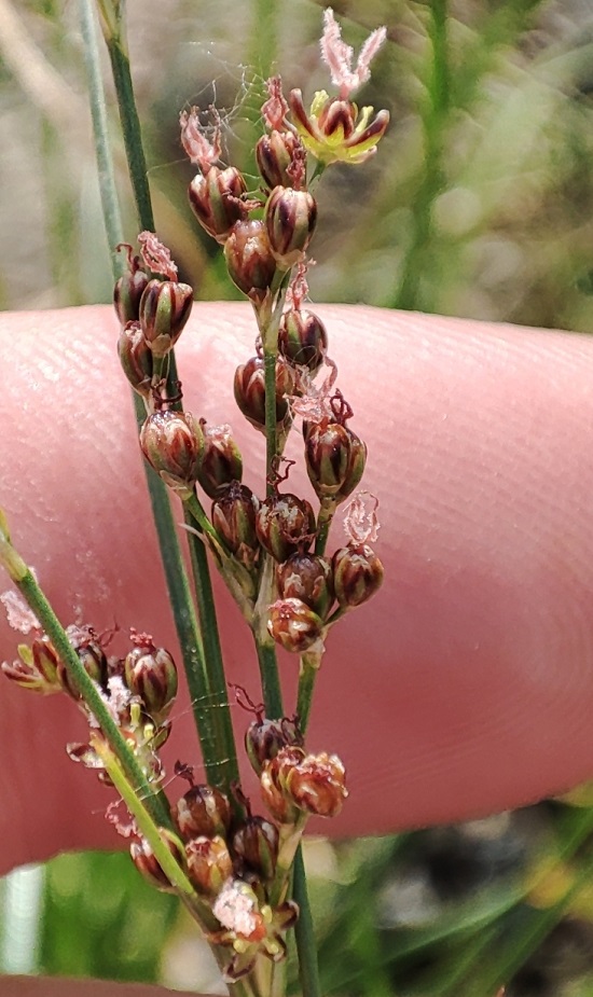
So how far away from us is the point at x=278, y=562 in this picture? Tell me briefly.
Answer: Approximately 1.8 inches.
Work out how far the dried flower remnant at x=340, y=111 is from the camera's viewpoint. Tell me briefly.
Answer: Roughly 1.8 inches.
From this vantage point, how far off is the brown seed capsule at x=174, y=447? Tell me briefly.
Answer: About 1.8 inches from the camera.
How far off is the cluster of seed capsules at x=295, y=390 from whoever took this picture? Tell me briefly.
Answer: About 1.9 inches from the camera.
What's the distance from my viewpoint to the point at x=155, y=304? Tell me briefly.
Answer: Around 1.8 inches.
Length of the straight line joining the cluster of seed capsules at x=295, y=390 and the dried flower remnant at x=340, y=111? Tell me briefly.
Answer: I'd say 0.4 inches.
